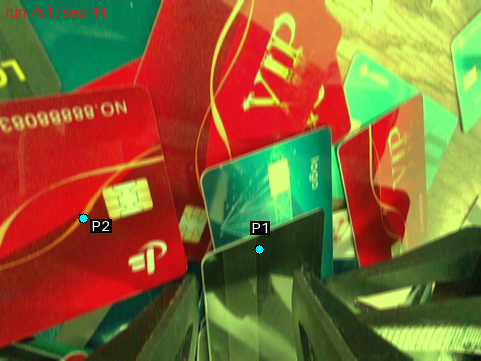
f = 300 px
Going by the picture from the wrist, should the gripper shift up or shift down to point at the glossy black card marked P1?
Up.
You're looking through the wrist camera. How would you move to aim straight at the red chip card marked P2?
0.039 meters left, 0.034 meters up.
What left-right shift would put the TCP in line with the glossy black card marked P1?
0.005 meters right.
